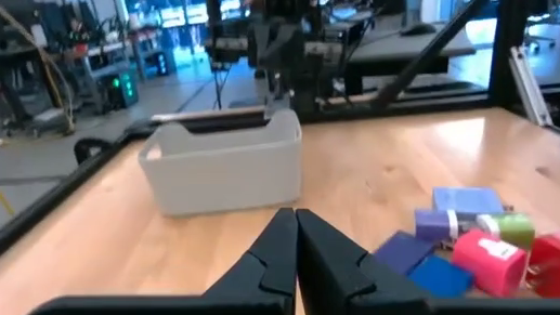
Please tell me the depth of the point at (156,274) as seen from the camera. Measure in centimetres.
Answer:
About 33.3 centimetres.
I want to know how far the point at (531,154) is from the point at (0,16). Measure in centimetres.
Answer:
About 450.1 centimetres.
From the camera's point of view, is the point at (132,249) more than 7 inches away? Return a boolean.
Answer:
True
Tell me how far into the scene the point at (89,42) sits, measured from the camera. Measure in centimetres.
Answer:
About 405.3 centimetres.
